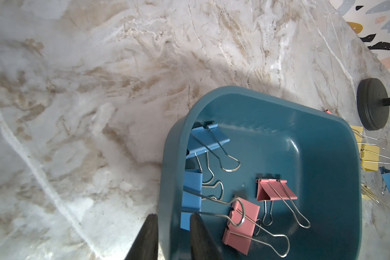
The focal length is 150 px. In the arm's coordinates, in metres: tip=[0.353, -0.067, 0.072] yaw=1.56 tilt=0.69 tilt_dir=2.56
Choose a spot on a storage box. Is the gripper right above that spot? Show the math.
Storage box: pixel (314, 138)
Where the gripper would land: (149, 193)
Offset right in the picture ≈ 0.207 m
Offset up in the picture ≈ 0.053 m
Picture right, in the arm's axes = (cos(yaw), sin(yaw)) = (cos(1.56), sin(1.56)) = (0.011, 1.000)
Picture up, in the arm's axes = (-sin(yaw), cos(yaw)) = (-1.000, 0.011)
Move = offset right × picture right + offset up × picture up = 0.207 × (0.011, 1.000) + 0.053 × (-1.000, 0.011) = (-0.051, 0.208) m
Target = tip + move = (0.353, -0.067) + (-0.051, 0.208) = (0.302, 0.141) m
Length of the move = √((-0.051)² + 0.208²) = 0.214 m
Lined up (within 0.02 m)? 0.214 ≥ 0.02, so no
